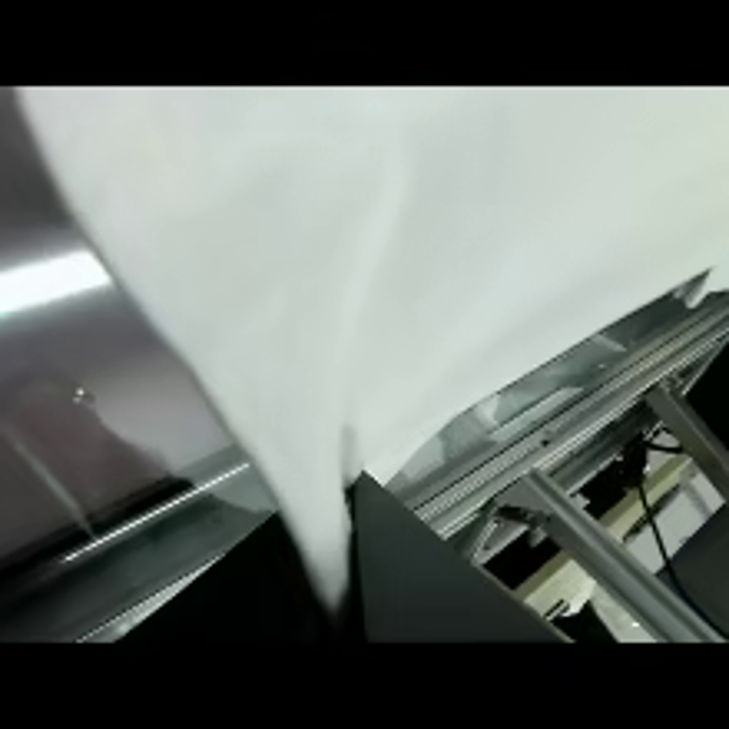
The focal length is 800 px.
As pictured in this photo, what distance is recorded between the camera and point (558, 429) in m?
0.546

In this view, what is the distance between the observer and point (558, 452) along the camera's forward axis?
0.547 metres

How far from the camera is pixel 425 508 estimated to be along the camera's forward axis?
1.577ft

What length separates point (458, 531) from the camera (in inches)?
20.19

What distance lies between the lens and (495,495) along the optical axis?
50.2cm

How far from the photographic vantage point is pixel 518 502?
0.504m
